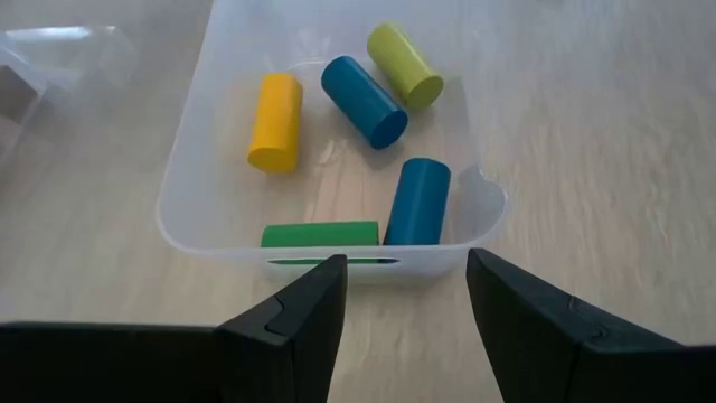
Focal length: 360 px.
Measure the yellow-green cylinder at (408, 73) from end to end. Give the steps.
Physical size ~ 6.5 cm
Edges: (373, 31), (432, 102)
Size in the image = sqrt((432 - 373)**2 + (102 - 31)**2) = 92 px
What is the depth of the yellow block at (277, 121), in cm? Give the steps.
Physical size ~ 6.6 cm
Edges: (270, 173), (284, 74)
Size in the image = sqrt((284 - 270)**2 + (173 - 74)**2) = 100 px
Depth = focal length * physical size / size in the image = 360 * 6.6 / 100 = 23.8 cm
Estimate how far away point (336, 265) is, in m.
0.092
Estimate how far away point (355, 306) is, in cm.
20.1
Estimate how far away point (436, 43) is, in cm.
28.3
